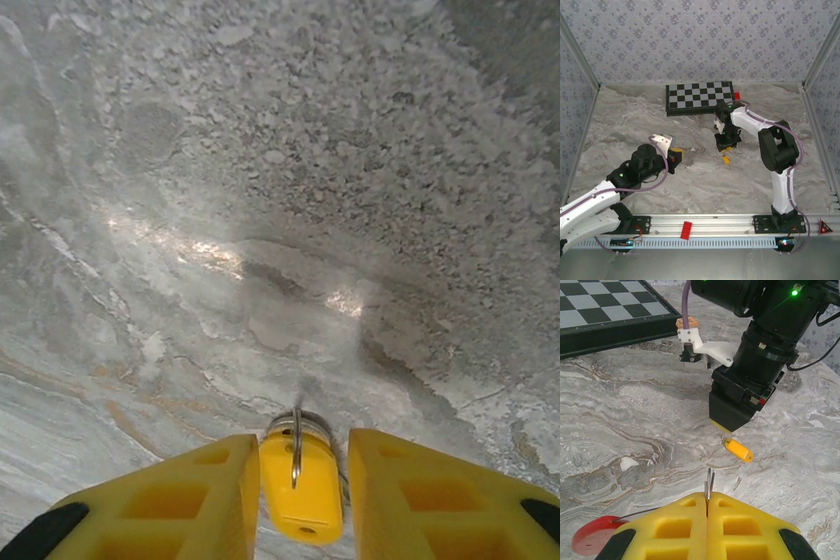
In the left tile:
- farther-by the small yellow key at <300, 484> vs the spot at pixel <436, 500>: 0.05 meters
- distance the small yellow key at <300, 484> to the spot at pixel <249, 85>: 0.10 meters
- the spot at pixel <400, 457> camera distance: 0.08 meters
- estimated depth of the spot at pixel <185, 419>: 0.12 meters
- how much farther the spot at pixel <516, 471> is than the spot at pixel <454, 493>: 0.04 meters
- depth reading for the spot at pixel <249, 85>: 0.08 meters
